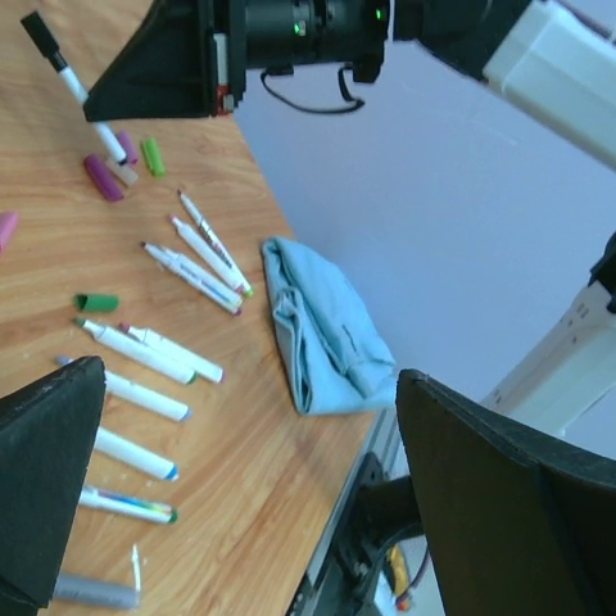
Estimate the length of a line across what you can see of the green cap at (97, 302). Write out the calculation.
Real size ≈ 3.0 cm
Endpoints: (75, 302), (118, 302)
Apparent size = 118 - 75 = 43 px
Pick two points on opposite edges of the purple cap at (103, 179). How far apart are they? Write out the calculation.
Real size ≈ 4.2 cm
Endpoints: (88, 155), (116, 201)
Apparent size = √((116 - 88)² + (201 - 155)²) = 54 px
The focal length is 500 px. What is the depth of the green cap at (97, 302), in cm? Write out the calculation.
Depth = focal length × real size / apparent size = 500 × 3.0 / 43 = 34.9 cm
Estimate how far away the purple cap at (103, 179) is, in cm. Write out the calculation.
Depth = focal length × real size / apparent size = 500 × 4.2 / 54 = 38.9 cm
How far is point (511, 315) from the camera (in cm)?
74.1
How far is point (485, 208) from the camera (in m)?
0.724
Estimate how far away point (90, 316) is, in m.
0.341
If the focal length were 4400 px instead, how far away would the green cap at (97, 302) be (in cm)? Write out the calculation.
Depth = focal length × real size / apparent size = 4400 × 3.0 / 43 = 307.0 cm
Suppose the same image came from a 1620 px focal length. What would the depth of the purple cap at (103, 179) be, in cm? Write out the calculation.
Depth = focal length × real size / apparent size = 1620 × 4.2 / 54 = 126.0 cm
